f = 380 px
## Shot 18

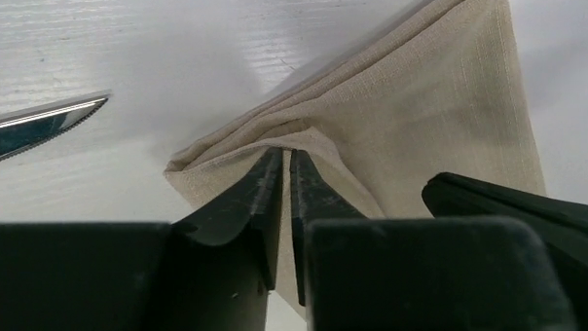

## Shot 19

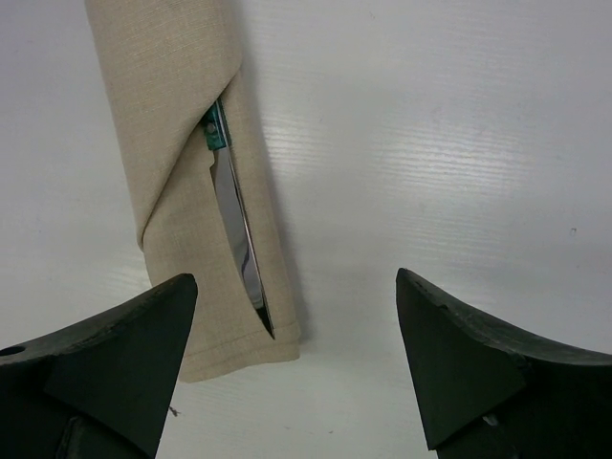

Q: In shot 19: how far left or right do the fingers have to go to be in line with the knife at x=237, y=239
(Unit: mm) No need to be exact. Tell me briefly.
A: It comes to 37 mm to the left.
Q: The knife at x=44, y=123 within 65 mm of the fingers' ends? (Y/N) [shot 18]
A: N
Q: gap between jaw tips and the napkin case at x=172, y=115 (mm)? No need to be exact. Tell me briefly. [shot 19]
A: 129 mm in a straight line.
